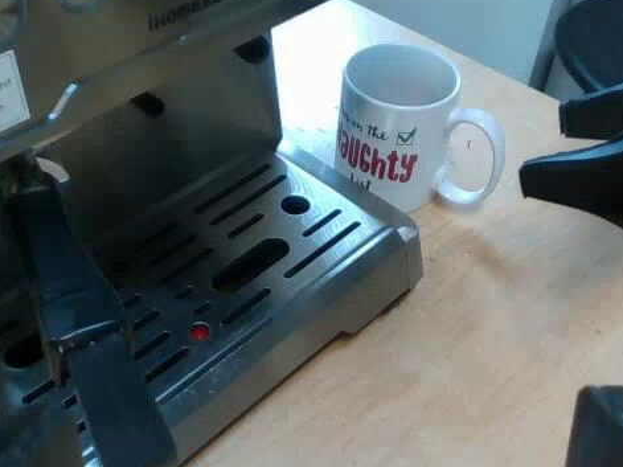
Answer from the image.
Input: Say whether the mug at (400, 118) is located less than 20cm from the camera that shot this.
Output: nope
Input: What is the depth value of the spot at (574, 343)? Use a full sentence.
Output: Judging by eye, the spot at (574, 343) is 50.6cm from the camera.
Input: Determine the distance from the mug at (400, 118) to the spot at (7, 281). Use a full sentence.
Output: The direct distance between the mug at (400, 118) and the spot at (7, 281) works out to 26.0cm.
Input: Distance of the spot at (230, 164) from the lens? Tell me briefly.
Output: The depth of the spot at (230, 164) is 52.4cm.
Input: Along the viewing direction, how far away is the spot at (232, 368)? Tell me briefly.
Output: The depth of the spot at (232, 368) is 41.4cm.
Input: what is distance of the spot at (154, 29) to the camera
Use a full sentence.
Output: The image puts the spot at (154, 29) at a depth of 27.6cm.
